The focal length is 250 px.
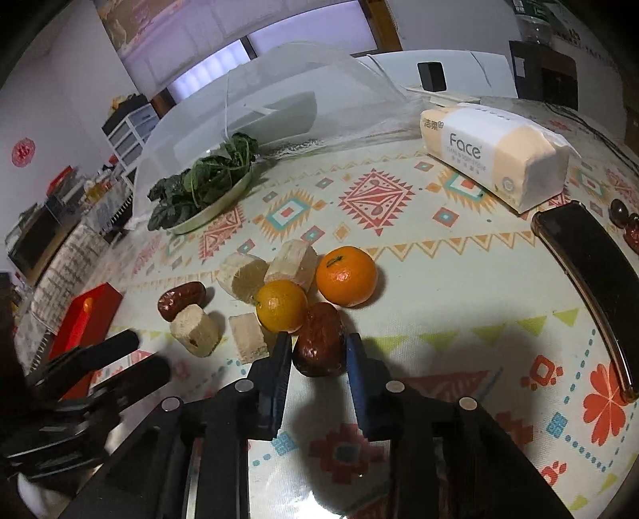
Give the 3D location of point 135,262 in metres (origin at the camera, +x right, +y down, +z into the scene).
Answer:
(-0.312, -0.024, 0.341)

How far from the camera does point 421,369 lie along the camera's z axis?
11.0cm

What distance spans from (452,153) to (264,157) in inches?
10.95

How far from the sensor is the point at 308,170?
0.970 feet

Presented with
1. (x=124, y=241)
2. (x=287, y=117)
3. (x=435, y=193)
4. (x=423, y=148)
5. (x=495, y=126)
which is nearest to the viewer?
(x=495, y=126)

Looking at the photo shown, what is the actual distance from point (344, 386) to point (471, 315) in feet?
0.266

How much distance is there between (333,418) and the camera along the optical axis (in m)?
0.109

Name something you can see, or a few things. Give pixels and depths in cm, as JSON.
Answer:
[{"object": "red date", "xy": [318, 345], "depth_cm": 11.3}]

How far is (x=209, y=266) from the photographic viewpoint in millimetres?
234

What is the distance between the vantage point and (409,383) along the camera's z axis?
0.354 ft

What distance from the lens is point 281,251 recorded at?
0.536 feet

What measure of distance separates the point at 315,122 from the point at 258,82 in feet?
0.502

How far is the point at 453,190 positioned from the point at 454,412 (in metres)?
0.187

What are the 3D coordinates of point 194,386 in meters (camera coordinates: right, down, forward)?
(-0.087, 0.080, 0.149)

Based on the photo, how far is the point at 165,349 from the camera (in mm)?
182

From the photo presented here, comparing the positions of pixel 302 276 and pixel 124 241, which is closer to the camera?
pixel 302 276

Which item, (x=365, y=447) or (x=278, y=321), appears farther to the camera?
(x=278, y=321)

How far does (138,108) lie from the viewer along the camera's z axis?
93.7 cm
